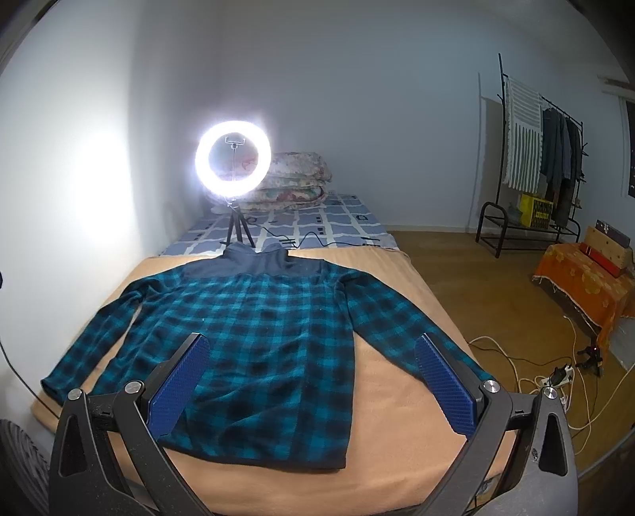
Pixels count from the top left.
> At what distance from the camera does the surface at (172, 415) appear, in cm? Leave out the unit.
7.0
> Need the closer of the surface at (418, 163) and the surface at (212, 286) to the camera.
surface at (212, 286)
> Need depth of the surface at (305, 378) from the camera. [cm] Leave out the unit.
36.8
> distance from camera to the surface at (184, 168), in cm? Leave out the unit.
111.7
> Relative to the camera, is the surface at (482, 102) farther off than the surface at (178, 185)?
Yes.
